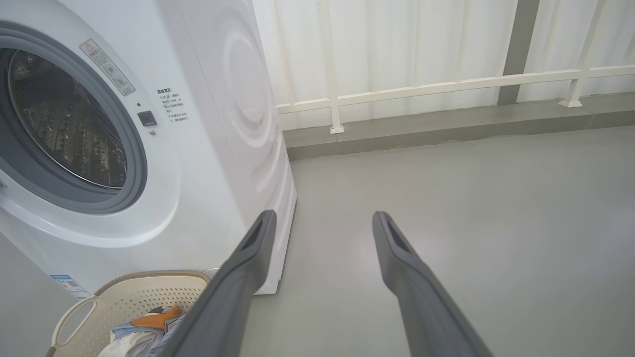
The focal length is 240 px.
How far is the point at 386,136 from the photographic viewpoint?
114.9 cm

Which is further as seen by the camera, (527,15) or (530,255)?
(527,15)

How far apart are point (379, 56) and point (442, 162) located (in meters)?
0.569

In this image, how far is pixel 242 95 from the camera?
49.8 cm

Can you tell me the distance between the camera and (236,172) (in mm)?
439

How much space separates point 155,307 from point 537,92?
182.6 centimetres

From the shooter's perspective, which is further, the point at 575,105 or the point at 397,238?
the point at 575,105

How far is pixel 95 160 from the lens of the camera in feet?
2.224

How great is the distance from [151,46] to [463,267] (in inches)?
29.22

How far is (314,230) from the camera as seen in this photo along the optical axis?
2.600ft

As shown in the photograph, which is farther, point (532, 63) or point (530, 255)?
point (532, 63)

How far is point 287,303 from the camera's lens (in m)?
0.594

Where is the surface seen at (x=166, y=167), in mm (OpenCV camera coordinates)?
(-256, -52, 417)

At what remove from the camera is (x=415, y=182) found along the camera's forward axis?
3.022 feet

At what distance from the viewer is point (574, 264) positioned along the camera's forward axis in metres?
0.551

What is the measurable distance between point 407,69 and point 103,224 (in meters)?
1.265

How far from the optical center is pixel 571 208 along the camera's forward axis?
26.95 inches

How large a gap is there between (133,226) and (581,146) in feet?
5.093

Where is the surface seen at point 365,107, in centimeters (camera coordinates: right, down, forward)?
(27.2, -49.7, 133.6)

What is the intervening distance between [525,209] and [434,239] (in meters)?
0.313

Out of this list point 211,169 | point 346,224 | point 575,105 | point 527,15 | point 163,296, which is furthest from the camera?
point 575,105

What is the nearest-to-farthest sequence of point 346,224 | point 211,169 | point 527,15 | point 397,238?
1. point 397,238
2. point 211,169
3. point 346,224
4. point 527,15

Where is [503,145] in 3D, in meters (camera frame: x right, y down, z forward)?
(0.819, -0.232, 1.038)
